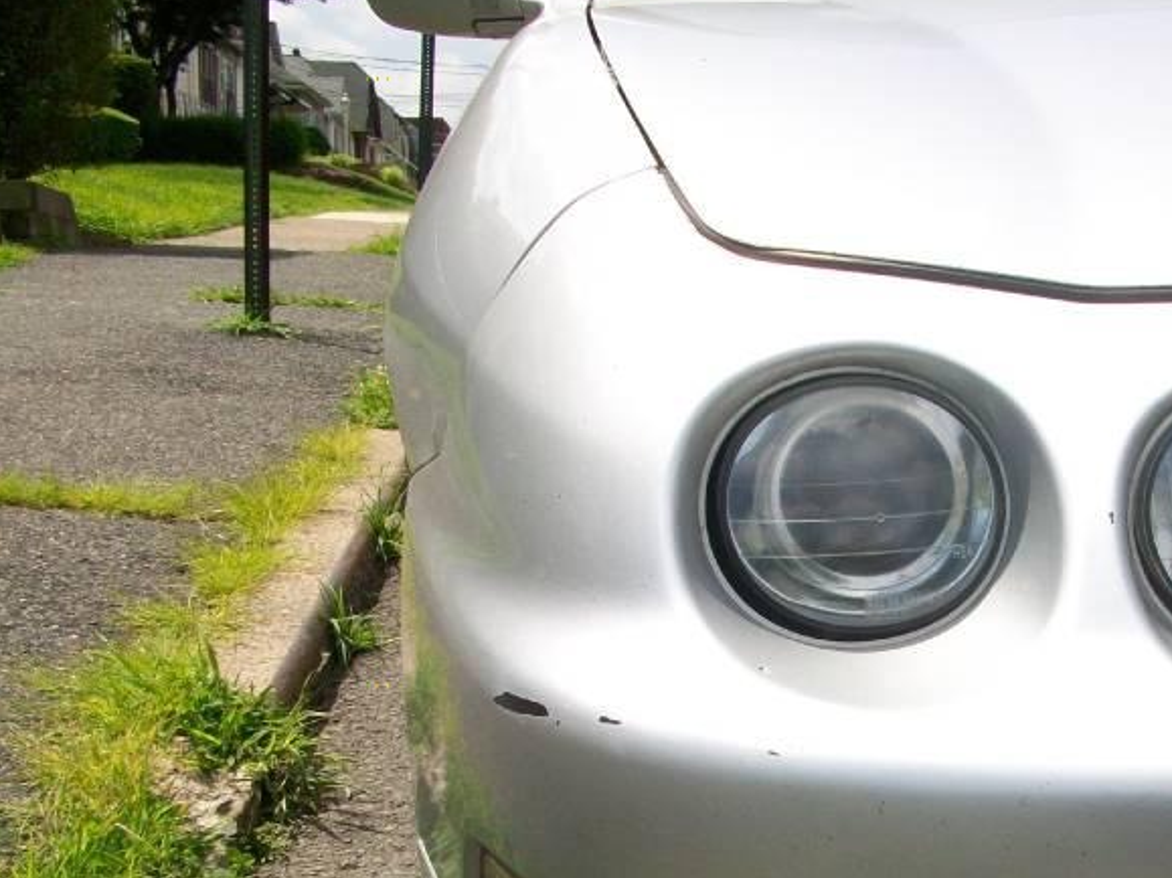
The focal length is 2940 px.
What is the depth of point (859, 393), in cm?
128.4
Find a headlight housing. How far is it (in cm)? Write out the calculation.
Position in the image: (855, 508)
Endpoints: (709, 506), (1007, 512)
Size in pixels = sqrt((1007 - 709)**2 + (512 - 506)**2) = 298 px
Real size ~ 13.0 cm
Distance = focal length * real size / size in pixels = 2940 * 13.0 / 298 = 128.3 cm
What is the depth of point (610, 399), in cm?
128.5
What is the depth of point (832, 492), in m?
1.277
